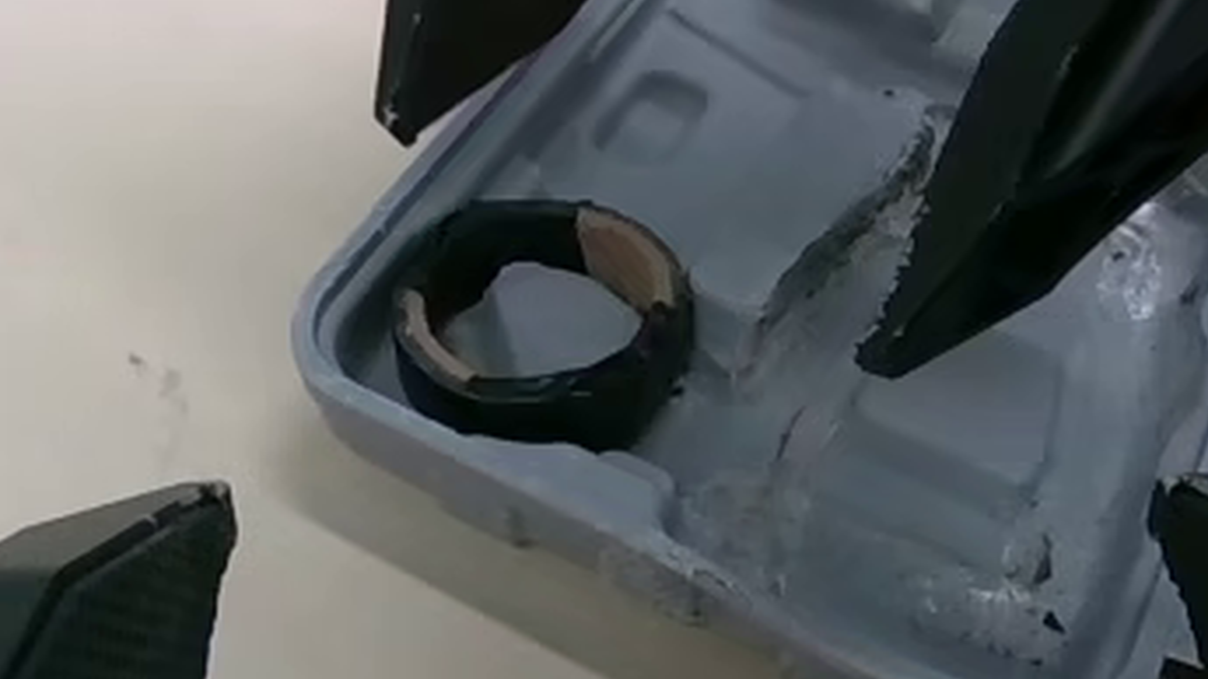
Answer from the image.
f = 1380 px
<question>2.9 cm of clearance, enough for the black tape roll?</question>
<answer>nope</answer>
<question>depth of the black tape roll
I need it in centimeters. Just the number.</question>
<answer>18.8</answer>
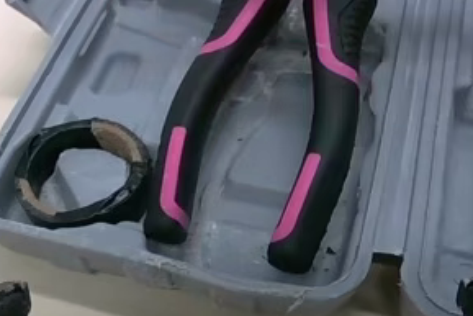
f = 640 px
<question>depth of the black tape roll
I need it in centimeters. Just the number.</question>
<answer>20.7</answer>
